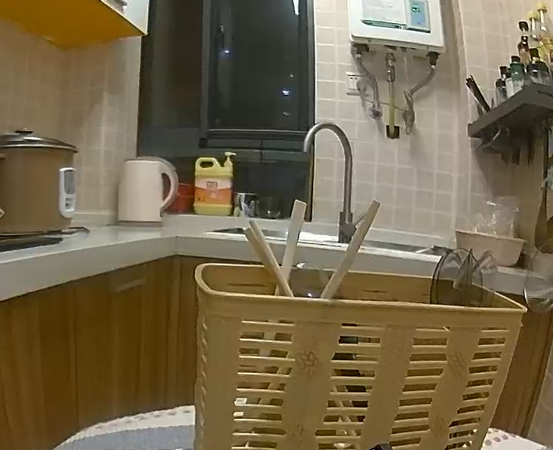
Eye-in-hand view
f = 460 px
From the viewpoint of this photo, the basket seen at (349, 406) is 0.7ft away.
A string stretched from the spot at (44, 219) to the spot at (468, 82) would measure 4.1ft.
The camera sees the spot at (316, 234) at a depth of 5.2ft.
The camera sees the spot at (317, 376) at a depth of 0.7ft.
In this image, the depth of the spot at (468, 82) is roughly 4.2ft.
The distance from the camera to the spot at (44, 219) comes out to 3.1ft.
